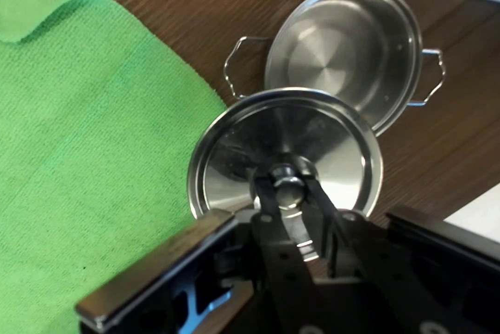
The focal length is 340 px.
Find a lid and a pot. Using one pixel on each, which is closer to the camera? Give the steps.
Lid: at (291, 126), depth ~ 17.3 cm
Pot: at (346, 51), depth ~ 22.1 cm
Depths: 17.3 < 22.1
Closer to the camera: lid
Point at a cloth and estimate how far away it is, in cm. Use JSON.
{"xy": [77, 109], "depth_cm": 21.9}
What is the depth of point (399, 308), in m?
0.075
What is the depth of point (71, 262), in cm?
26.6
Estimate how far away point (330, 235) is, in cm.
12.4
